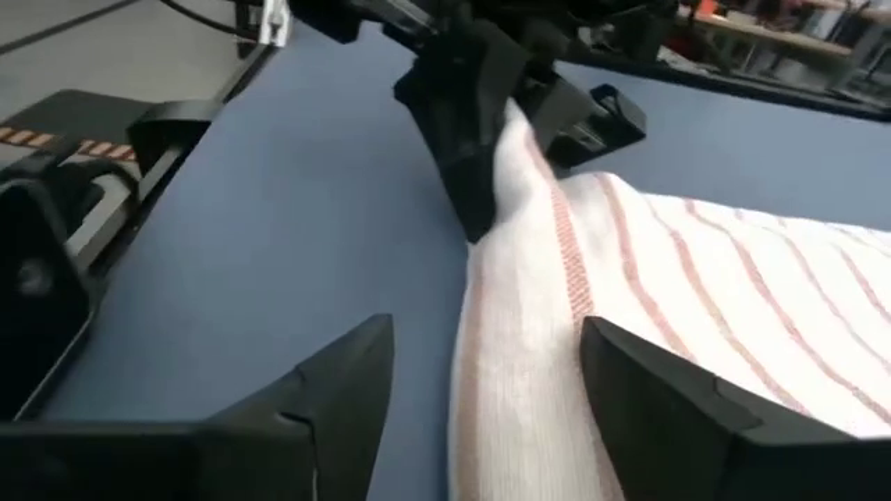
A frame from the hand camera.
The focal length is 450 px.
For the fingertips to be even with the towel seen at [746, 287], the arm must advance 9.2 centimeters.
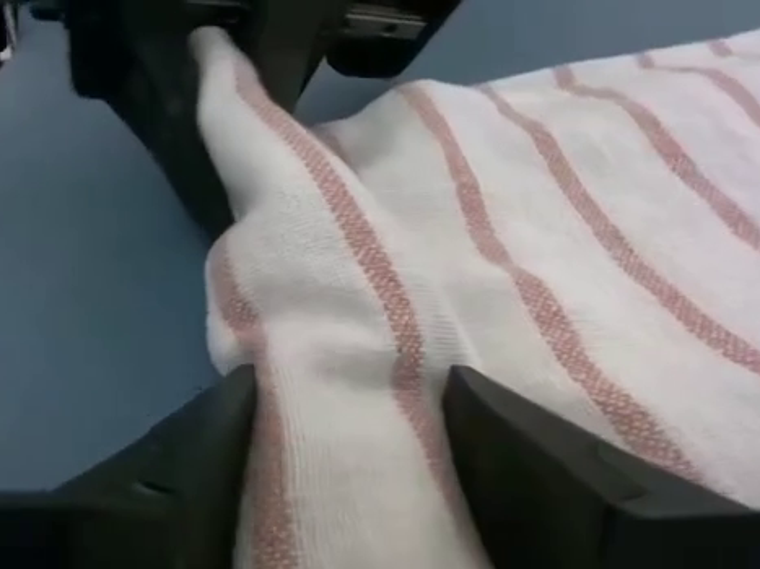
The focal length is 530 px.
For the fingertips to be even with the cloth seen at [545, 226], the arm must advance 5.5 centimeters.
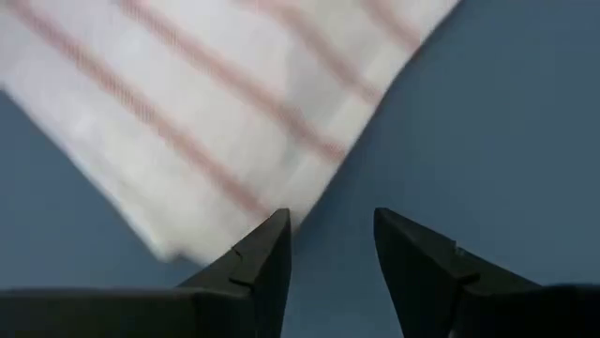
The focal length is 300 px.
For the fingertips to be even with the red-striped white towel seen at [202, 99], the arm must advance 3.6 centimeters.
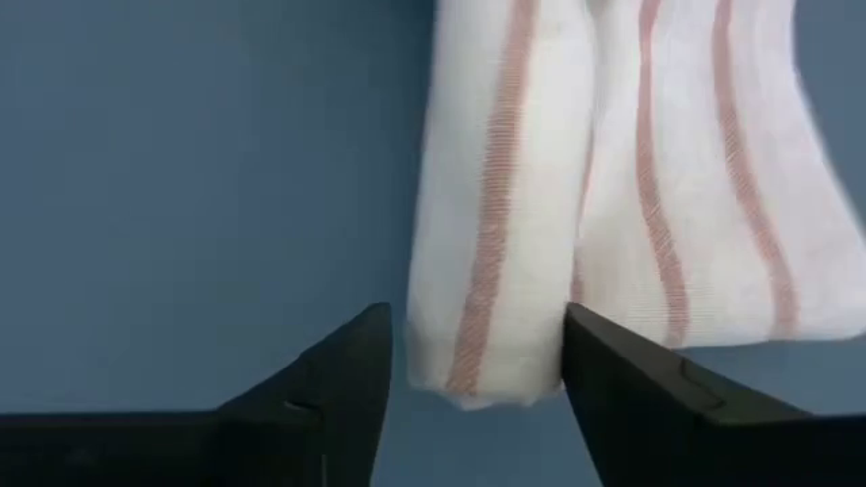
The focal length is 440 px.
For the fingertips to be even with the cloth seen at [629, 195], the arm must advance 4.3 centimeters.
